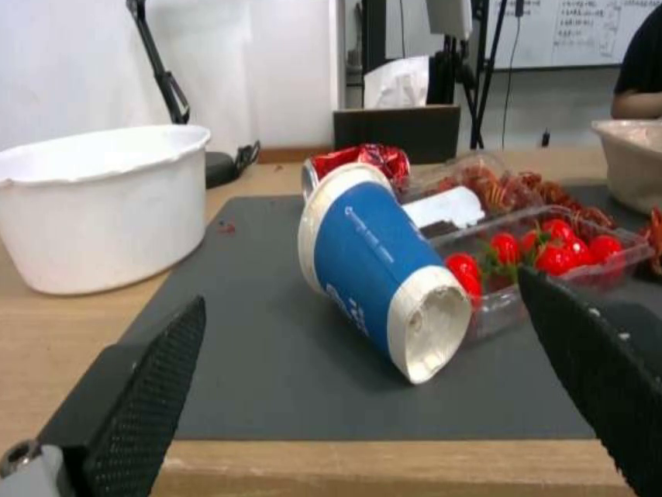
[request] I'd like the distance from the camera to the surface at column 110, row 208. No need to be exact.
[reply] 32 cm.
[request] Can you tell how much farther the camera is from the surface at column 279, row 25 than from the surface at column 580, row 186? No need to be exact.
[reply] 14 cm.
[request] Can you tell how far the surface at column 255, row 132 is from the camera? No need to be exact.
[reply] 76 cm.
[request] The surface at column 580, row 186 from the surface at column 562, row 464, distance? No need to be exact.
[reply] 46 cm.
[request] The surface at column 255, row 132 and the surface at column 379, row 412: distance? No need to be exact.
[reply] 62 cm.
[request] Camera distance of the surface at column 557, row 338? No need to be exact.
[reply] 10 cm.
